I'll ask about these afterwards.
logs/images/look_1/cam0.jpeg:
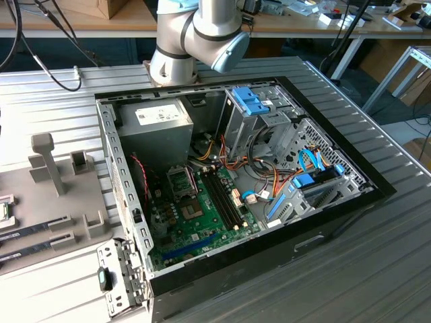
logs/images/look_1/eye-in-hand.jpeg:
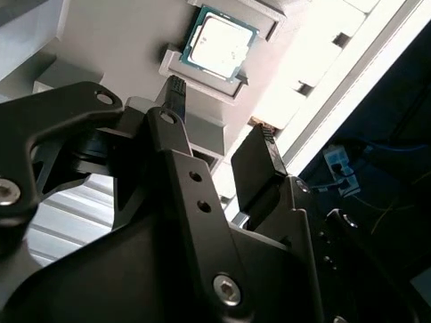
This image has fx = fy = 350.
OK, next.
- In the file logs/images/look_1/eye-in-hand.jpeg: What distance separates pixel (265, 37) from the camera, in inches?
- 8.6 inches
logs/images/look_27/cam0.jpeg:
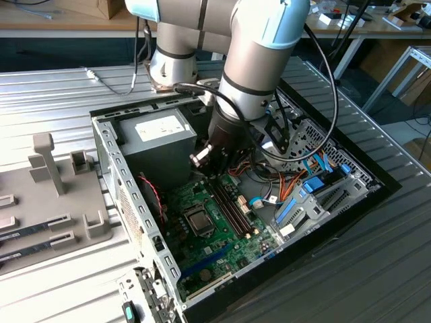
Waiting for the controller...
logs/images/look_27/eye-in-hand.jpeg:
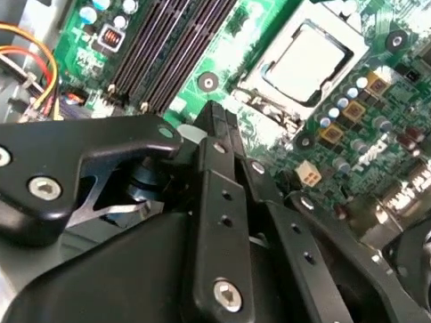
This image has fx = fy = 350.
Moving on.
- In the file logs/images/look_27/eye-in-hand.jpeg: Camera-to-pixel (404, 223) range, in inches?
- 9.2 inches
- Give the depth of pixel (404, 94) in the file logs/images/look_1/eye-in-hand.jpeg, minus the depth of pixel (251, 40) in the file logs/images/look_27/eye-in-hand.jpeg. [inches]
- 37.0 inches
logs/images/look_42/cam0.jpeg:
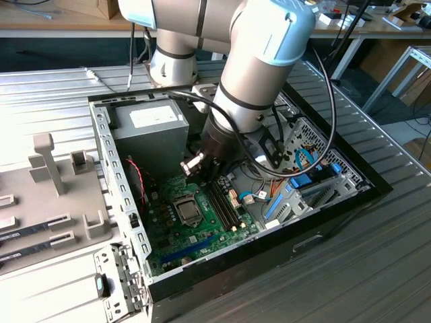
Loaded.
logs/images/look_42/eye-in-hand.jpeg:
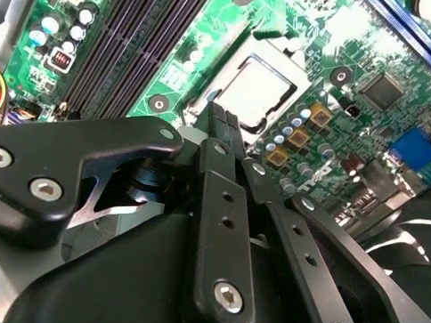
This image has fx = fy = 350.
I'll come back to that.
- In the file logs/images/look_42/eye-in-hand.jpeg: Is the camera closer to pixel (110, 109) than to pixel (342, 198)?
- Yes
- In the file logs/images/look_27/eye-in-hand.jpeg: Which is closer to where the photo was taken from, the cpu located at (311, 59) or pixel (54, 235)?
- Pixel (54, 235)
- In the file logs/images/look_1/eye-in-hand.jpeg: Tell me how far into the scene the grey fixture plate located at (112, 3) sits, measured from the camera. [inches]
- 8.4 inches
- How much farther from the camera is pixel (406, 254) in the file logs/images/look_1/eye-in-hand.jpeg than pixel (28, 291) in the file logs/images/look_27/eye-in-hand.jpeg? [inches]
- 60.6 inches
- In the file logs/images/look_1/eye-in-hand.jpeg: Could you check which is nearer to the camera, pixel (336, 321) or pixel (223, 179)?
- Pixel (336, 321)
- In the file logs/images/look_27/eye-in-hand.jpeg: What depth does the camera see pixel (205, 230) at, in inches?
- 3.1 inches
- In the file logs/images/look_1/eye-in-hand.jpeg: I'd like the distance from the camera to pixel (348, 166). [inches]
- 51.1 inches
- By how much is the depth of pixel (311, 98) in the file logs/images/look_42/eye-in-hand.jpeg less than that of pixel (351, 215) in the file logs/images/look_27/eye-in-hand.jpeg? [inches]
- 2.1 inches
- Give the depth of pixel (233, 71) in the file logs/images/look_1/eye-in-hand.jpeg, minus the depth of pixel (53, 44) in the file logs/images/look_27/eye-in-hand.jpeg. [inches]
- 1.5 inches
